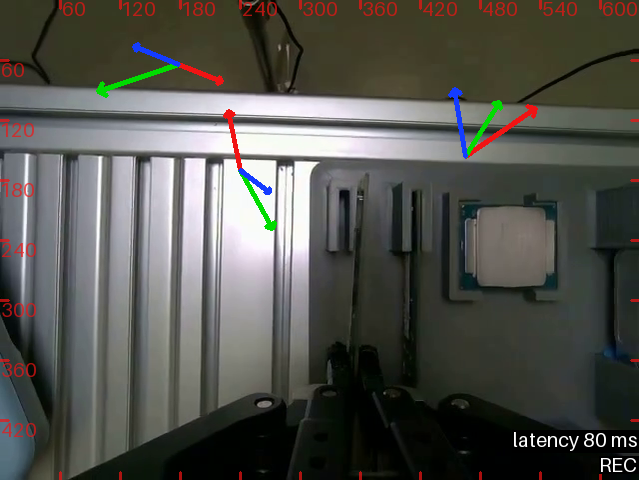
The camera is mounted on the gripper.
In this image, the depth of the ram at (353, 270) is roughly 0.209 metres.
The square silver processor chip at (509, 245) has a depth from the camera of 0.201 metres.
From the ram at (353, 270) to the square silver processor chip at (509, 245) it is 0.081 metres.
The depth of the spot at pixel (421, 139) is 0.223 metres.
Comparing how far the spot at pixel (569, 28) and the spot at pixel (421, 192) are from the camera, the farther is the spot at pixel (569, 28).
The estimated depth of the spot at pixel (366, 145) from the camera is 0.221 metres.
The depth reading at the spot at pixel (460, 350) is 0.214 metres.
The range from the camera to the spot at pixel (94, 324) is 0.215 metres.
